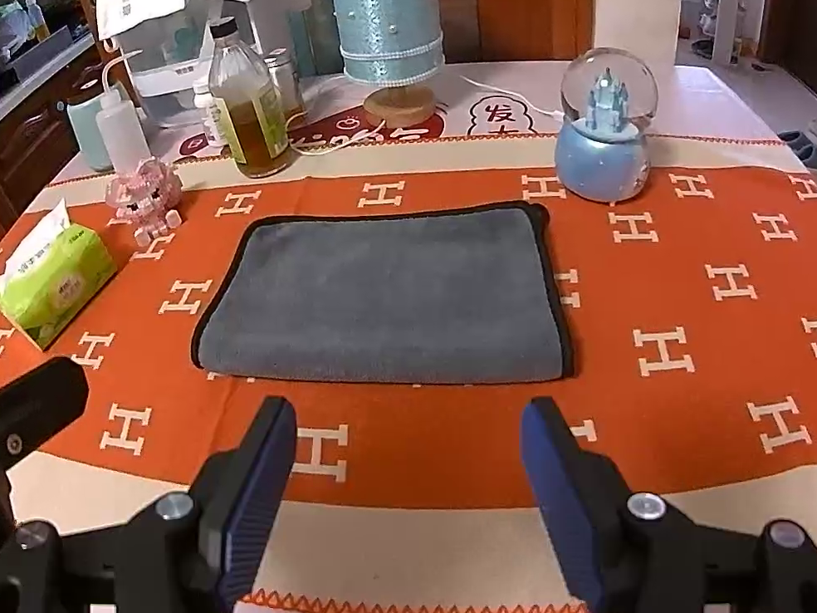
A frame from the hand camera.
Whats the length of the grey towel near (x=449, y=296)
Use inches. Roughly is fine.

Around 12in

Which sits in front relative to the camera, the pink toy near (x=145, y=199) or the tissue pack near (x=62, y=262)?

The tissue pack

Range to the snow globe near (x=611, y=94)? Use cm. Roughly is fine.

Around 44cm

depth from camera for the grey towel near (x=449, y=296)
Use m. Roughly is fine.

Around 0.41m

